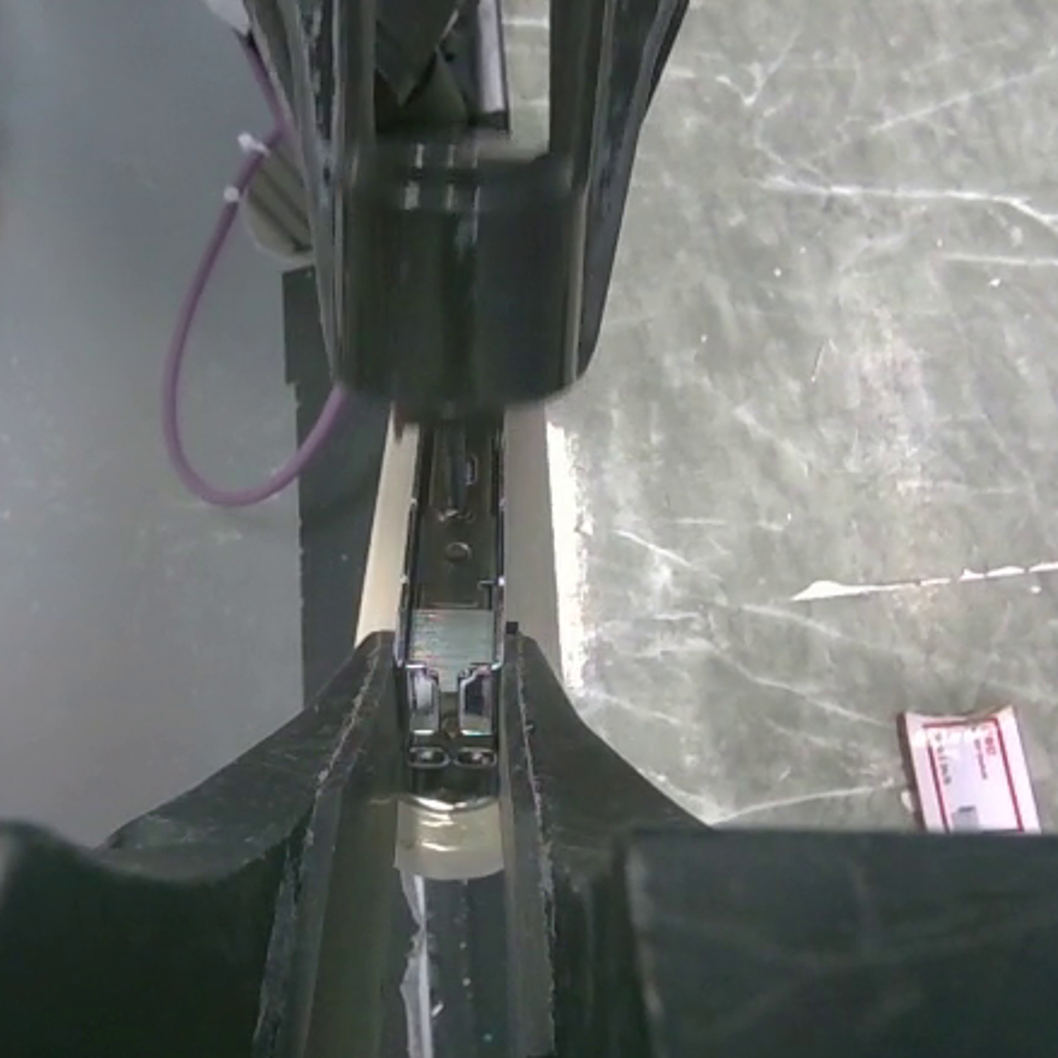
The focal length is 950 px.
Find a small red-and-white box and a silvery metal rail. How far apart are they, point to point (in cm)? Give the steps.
Small red-and-white box: pixel (967, 767), depth ≈ 35.1 cm
Silvery metal rail: pixel (468, 690), depth ≈ 13.4 cm
Difference across the image ≈ 19.3 cm
Depth difference = 35.1 − 13.4 = 21.7 cm
Straight-line distance = √(difference across the image² + depth difference²) = √(19.3² + 21.7²) = 29.0 cm
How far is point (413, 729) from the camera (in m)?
0.13
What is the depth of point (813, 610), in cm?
39.1
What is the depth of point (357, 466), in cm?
46.1
